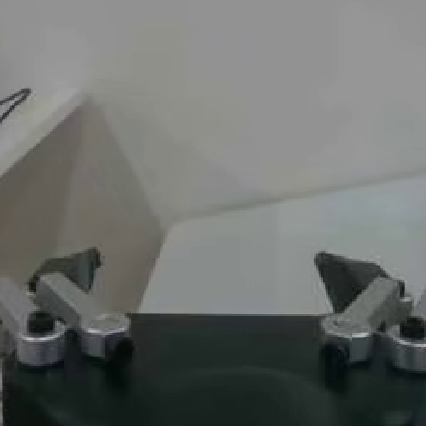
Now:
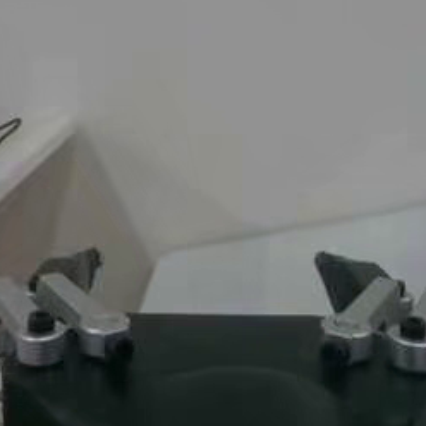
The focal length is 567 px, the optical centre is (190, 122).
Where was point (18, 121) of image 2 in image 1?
[27, 91]
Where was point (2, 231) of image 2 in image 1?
[13, 201]
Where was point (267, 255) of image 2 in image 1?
[276, 221]
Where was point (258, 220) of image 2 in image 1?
[267, 187]
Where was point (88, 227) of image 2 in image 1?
[99, 193]
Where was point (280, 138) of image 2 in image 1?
[289, 104]
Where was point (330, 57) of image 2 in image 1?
[339, 22]
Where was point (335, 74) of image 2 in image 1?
[344, 39]
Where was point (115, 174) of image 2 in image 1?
[125, 143]
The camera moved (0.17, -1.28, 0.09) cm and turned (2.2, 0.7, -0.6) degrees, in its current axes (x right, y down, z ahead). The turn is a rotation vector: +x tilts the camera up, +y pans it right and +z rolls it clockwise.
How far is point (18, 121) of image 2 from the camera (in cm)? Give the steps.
In image 1: (27, 91)
Lens distortion: small
With the camera's turn undone = (27, 91) rotated by (-2.2, -0.7, 0.6) degrees = (20, 111)
Shift in y = 111 - 121 = -10 px
Pixels from centre = 111 - 122 = -11 px
Depth = (focal length * move down - pixels from centre * move ahead) / shift = (567 * (-1.28) - (-11) * 0.09) / (-10) = (-725.76 - (-0.99)) / (-10) = -724.77 / (-10) = 72.5 cm
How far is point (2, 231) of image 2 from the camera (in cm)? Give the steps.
In image 1: (13, 201)
Lens distortion: small
With the camera's turn undone = (13, 201) rotated by (-2.2, -0.7, 0.6) degrees = (3, 222)
Shift in y = 222 - 231 = -9 px, too small to triangulate
Estimated depth ≈ 79.5 cm
